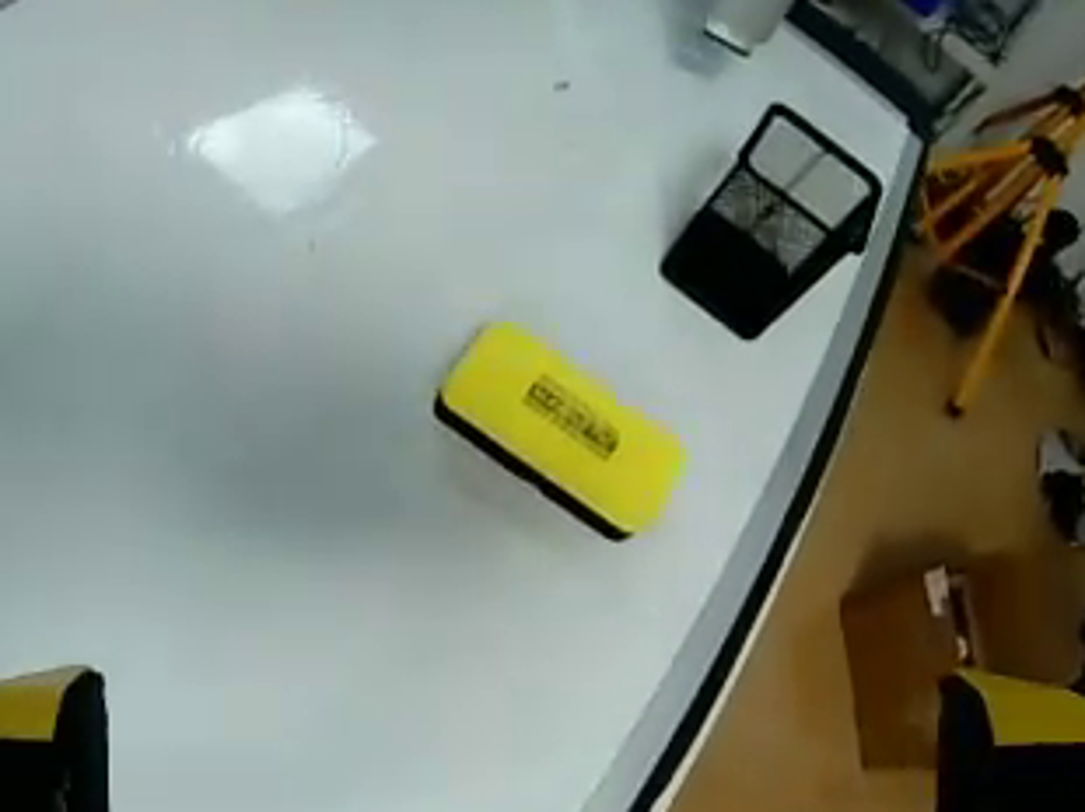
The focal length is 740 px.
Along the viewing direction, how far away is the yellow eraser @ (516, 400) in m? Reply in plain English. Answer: The yellow eraser @ (516, 400) appears at a camera distance of 0.318 m.
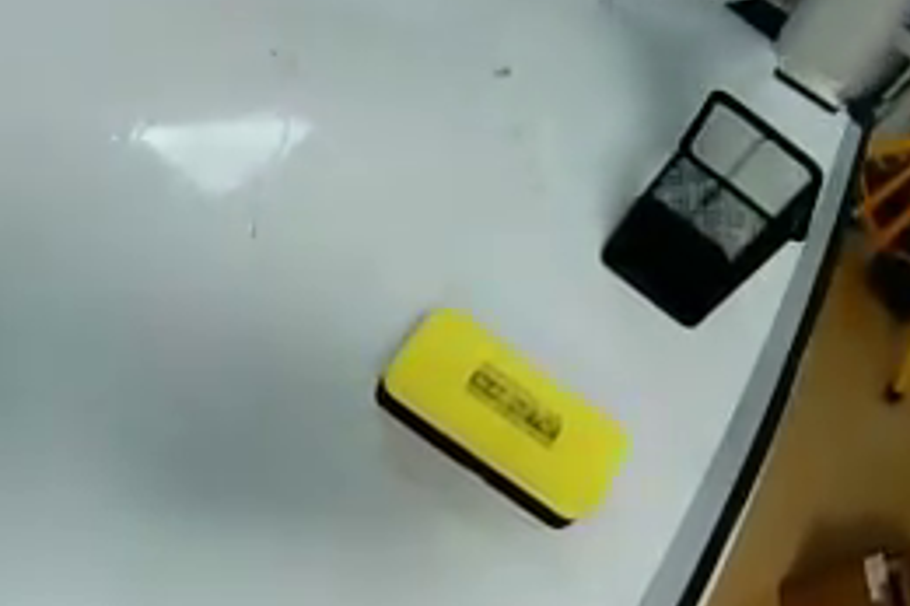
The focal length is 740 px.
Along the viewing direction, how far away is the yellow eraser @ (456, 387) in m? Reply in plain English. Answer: The yellow eraser @ (456, 387) appears at a camera distance of 0.318 m.
